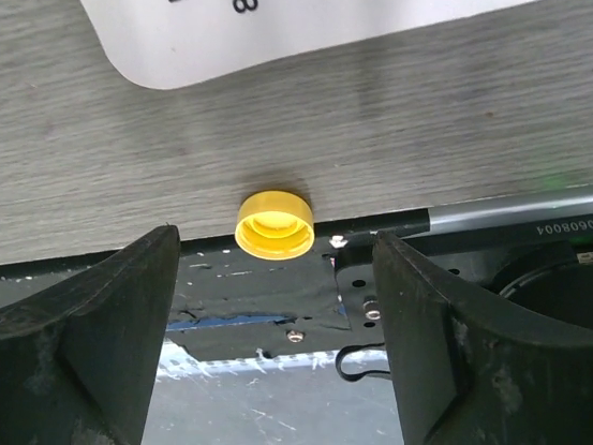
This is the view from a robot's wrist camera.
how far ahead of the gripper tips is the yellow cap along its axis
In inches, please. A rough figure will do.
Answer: 1 inch
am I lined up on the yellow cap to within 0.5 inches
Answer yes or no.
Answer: no
